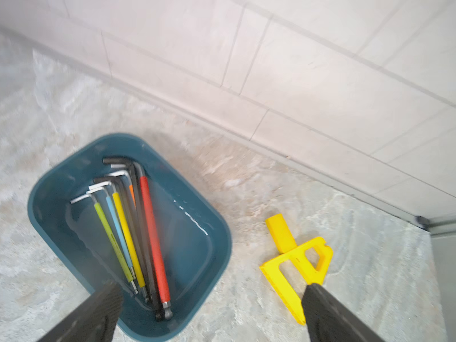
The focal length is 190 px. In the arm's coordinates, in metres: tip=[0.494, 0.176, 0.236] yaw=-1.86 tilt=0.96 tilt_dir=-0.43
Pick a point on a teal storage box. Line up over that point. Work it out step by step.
Teal storage box: pixel (191, 227)
Going straight down, the gripper lands at: (186, 286)
Offset right in the picture ≈ 0.004 m
Offset up in the picture ≈ 0.079 m
Picture right, in the arm's axes = (cos(yaw), sin(yaw)) = (cos(-1.86), sin(-1.86)) = (-0.285, -0.958)
Picture up, in the arm's axes = (-sin(yaw), cos(yaw)) = (0.958, -0.285)
Move = offset right * picture right + offset up * picture up = 0.004 * (-0.285, -0.958) + 0.079 * (0.958, -0.285) = (0.075, -0.026) m
Target = tip + move = (0.494, 0.176) + (0.075, -0.026) = (0.569, 0.150) m
Length of the move = sqrt(0.075^2 + (-0.026)^2) = 0.079 m
Already lined up (within 0.02 m)? 0.079 >= 0.02, so no
